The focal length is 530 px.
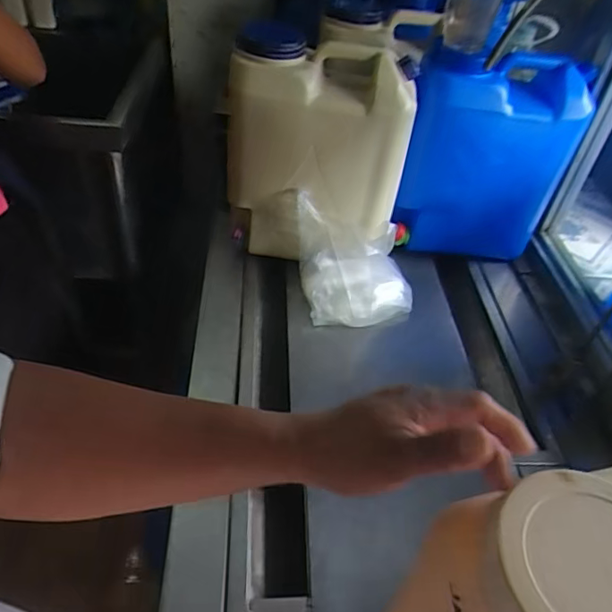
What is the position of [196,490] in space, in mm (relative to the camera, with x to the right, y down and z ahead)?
(-69, 117, 334)

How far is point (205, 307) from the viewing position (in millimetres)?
1080

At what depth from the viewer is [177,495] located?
33.6 centimetres

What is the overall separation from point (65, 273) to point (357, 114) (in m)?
0.804

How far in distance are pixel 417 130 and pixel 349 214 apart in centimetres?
19.6

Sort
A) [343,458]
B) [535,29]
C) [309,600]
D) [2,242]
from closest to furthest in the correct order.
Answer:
[343,458], [309,600], [535,29], [2,242]

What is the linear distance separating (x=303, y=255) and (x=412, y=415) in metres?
0.732

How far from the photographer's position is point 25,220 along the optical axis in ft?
3.705

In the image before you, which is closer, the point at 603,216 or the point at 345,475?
the point at 345,475

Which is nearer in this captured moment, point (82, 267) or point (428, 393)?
point (428, 393)

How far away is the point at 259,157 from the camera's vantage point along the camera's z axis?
93.1cm

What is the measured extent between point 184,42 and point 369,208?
0.705 m

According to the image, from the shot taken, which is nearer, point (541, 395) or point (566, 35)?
point (541, 395)

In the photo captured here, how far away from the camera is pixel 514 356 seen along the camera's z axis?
0.931 m

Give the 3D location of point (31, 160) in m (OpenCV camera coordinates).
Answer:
(-0.520, -0.276, 1.005)

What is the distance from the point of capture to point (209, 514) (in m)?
0.783

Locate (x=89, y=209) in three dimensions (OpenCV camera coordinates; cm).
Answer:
(-44.4, -19.8, 108.9)

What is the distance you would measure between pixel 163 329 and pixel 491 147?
3.001ft

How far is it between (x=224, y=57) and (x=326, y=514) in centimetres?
103.2

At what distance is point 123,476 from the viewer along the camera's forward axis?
1.072 ft

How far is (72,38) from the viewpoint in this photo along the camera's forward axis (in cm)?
137.8

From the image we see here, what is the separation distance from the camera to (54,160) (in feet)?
3.287

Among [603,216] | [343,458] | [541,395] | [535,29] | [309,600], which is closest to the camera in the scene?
[343,458]
